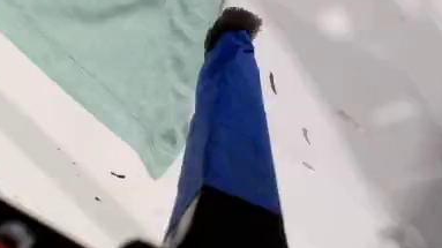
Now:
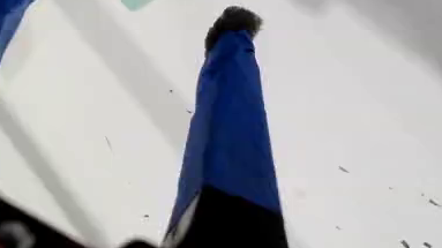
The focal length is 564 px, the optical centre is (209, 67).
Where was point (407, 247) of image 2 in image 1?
hidden
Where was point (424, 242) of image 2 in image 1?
hidden
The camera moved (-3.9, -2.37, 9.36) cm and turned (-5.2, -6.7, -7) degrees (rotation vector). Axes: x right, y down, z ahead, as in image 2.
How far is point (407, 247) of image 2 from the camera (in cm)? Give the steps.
Same point in image 1: hidden, so can't triangulate
Estimated depth ≈ 21.6 cm
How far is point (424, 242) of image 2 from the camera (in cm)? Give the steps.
Same point in image 1: hidden, so can't triangulate
Estimated depth ≈ 21.0 cm
